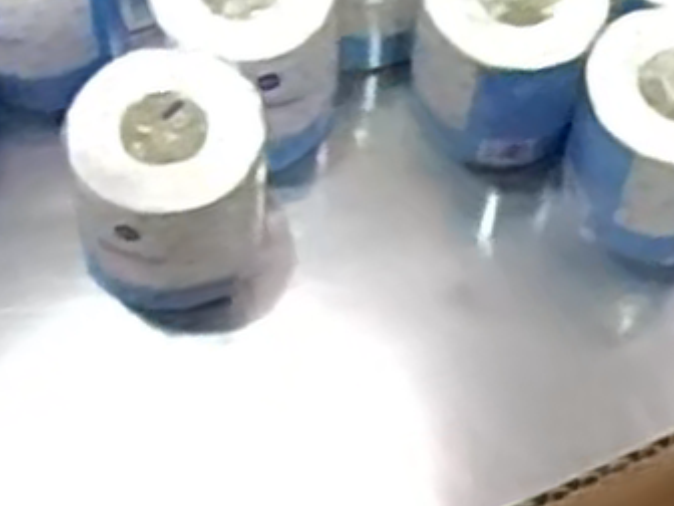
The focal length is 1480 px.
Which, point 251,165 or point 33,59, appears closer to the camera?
point 251,165

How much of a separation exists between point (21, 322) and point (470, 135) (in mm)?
295

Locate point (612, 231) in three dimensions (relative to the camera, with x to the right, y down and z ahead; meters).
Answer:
(0.154, -0.012, 0.825)

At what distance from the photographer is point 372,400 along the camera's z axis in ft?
3.096

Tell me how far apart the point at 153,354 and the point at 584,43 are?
1.108 ft

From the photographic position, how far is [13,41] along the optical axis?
0.806 m

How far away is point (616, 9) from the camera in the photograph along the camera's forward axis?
0.793 metres

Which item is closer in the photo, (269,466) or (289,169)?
(289,169)

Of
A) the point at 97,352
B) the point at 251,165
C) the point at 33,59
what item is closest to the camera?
the point at 251,165

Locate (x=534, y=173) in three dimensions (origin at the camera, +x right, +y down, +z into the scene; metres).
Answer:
(0.114, -0.046, 0.853)

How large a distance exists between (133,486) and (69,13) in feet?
0.978

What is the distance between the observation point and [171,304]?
0.804m

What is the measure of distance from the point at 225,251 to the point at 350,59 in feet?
0.654

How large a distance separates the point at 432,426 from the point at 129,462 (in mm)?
192

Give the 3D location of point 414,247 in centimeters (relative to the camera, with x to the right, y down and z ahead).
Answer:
(4.9, -0.3, 93.0)

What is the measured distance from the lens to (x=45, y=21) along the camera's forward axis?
31.50 inches

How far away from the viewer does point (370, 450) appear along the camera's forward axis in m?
0.950

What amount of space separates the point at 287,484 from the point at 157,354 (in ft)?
0.385

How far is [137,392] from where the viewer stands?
0.923 m

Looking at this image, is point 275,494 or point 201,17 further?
point 275,494

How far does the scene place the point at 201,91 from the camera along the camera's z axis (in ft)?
2.444

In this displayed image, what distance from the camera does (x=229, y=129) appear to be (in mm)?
738

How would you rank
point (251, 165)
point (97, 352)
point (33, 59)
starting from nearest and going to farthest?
1. point (251, 165)
2. point (33, 59)
3. point (97, 352)
